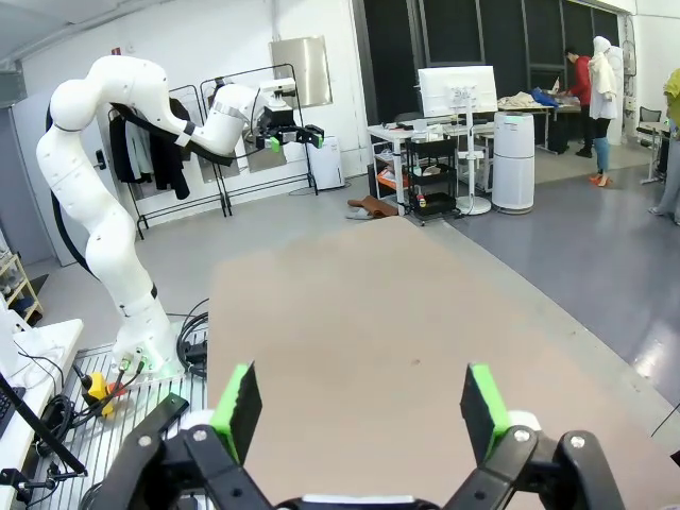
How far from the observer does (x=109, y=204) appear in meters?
0.704

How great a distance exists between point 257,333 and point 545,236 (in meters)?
2.656

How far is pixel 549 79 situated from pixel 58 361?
6340 mm

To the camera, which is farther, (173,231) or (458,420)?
(173,231)

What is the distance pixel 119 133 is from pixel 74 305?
1733 millimetres

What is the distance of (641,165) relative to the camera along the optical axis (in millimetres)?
4019

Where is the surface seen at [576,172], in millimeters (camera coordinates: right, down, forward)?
(2857, -1115, 3888)

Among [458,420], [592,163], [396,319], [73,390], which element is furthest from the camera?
[592,163]

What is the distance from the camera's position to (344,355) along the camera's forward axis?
0.655 m

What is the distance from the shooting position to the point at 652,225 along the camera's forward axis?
2583 millimetres

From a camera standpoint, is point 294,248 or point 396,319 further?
point 294,248

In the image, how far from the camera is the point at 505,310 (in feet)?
2.261

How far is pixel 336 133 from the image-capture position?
421.0 centimetres

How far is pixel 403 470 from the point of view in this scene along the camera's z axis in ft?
1.447

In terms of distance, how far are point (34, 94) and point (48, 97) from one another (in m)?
0.362

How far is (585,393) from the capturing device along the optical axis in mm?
478

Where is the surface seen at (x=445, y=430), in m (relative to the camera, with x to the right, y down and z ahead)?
(0.148, 0.233, 0.485)

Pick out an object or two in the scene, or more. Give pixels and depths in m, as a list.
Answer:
- bare counter [362,320]: 0.735 m
